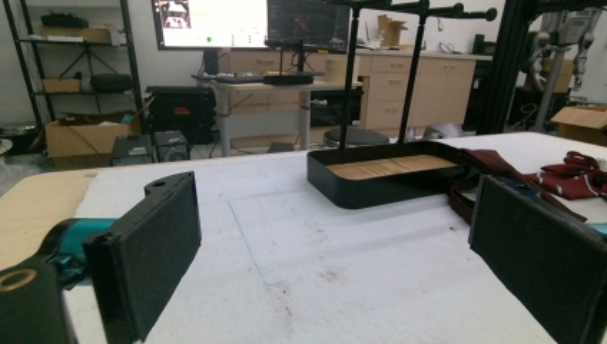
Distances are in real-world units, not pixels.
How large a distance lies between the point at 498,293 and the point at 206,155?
8.053 ft

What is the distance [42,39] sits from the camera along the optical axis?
2288 mm

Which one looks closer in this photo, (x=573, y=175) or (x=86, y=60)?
(x=573, y=175)

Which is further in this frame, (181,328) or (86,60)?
(86,60)

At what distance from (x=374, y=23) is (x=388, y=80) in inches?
20.92

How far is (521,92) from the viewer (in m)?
3.32

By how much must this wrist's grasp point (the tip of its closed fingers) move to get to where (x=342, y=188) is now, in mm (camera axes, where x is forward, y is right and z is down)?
(175, 27, 10)

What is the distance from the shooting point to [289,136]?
8.629 ft

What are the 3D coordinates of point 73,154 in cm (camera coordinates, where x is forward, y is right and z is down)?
(204.7, -152.3, -11.0)

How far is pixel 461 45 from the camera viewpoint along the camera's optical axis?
3.29 m

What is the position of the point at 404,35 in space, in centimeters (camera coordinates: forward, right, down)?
(289.4, 95.5, -127.0)

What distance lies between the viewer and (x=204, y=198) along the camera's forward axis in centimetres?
30.4

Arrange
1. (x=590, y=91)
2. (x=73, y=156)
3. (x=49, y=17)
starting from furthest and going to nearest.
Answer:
(x=590, y=91) → (x=49, y=17) → (x=73, y=156)

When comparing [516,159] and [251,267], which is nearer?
[251,267]

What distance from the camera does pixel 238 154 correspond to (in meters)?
2.56

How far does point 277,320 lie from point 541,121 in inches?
147.14

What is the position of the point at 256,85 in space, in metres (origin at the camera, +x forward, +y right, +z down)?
(1.442, -0.212, -0.396)

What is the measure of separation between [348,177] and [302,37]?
174.0 centimetres

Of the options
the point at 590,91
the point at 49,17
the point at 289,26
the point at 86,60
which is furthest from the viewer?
the point at 590,91

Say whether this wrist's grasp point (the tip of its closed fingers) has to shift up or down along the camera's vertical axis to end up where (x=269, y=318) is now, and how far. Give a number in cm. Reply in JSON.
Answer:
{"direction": "down", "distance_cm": 7.4}

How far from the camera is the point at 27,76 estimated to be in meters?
2.23

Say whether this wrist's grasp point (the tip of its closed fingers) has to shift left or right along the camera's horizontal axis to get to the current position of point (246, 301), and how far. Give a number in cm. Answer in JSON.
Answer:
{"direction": "left", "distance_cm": 4.3}

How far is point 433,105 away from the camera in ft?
10.29

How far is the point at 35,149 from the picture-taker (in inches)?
91.87

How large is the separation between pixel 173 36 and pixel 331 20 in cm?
93.3

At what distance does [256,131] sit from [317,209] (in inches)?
69.35

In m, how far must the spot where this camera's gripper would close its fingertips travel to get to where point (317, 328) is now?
0.09
